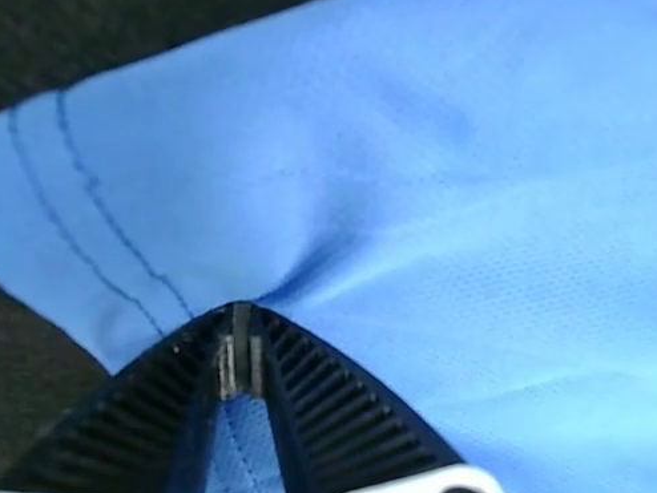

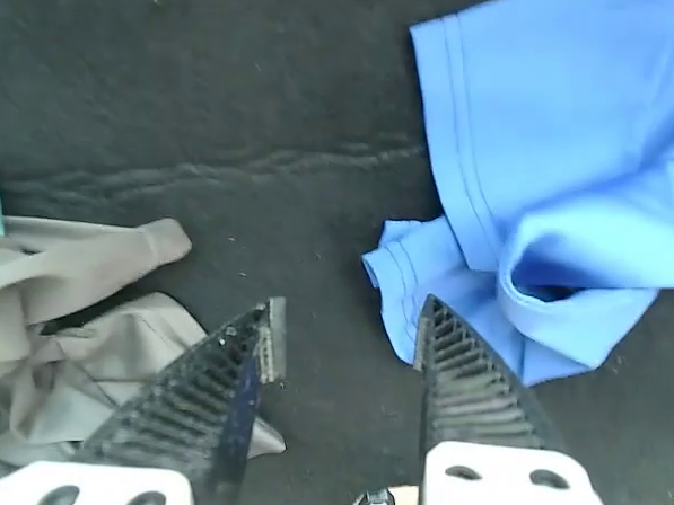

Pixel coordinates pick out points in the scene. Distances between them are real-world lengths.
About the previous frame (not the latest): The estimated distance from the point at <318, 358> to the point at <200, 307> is 1.2 inches.
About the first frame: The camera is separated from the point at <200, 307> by 4.9 inches.
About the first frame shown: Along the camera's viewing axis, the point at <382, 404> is 3.8 inches out.
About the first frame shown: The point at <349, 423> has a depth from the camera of 3.7 inches.
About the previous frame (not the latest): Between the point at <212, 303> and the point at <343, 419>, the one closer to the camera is the point at <343, 419>.
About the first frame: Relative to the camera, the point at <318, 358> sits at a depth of 4.3 inches.
